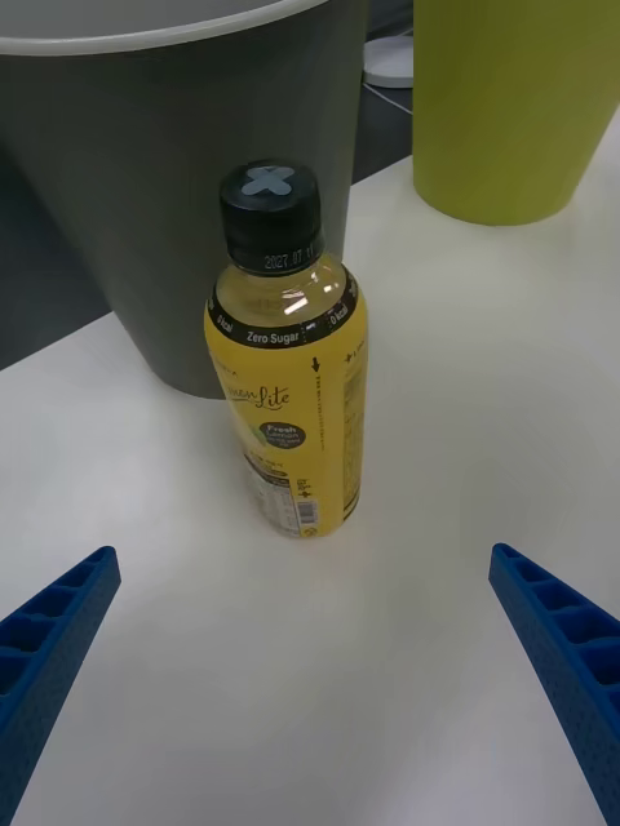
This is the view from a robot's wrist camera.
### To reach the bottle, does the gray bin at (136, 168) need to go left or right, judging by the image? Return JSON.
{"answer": "right"}

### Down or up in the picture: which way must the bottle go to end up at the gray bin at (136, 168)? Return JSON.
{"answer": "up"}

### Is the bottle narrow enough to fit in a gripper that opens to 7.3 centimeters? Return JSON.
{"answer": true}

